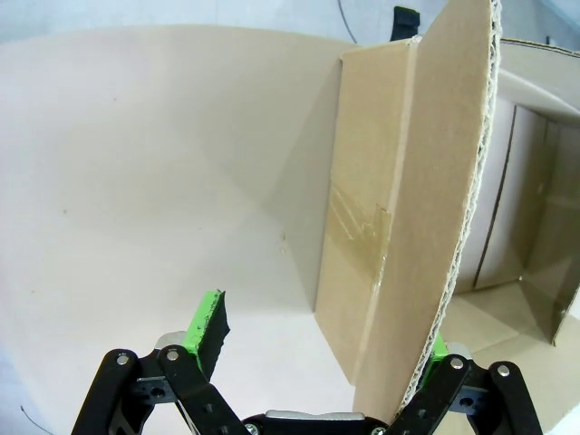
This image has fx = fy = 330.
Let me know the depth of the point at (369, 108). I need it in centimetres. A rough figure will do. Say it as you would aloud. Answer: Twenty-one centimetres.
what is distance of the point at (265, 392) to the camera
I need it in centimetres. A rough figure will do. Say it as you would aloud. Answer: Thirty-seven centimetres.
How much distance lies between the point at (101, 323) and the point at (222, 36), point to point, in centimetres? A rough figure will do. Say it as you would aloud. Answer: Twenty-eight centimetres.
